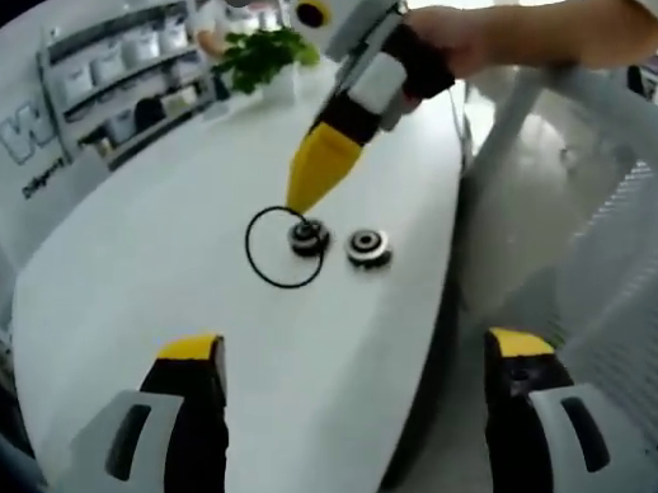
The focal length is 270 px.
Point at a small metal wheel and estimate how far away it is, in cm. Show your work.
Pixel: (367, 248)
Edges: (347, 255), (388, 242)
Span in pixels = √((388 - 347)² + (255 - 242)²) = 43 px
Physical span ≈ 4.0 cm
Depth = focal length × physical span / span in pixels = 270 × 4.0 / 43 = 25.1 cm
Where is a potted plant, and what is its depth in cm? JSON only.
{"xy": [259, 57], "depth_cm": 72.1}
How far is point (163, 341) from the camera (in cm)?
20.4
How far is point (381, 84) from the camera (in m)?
0.129
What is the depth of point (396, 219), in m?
0.298
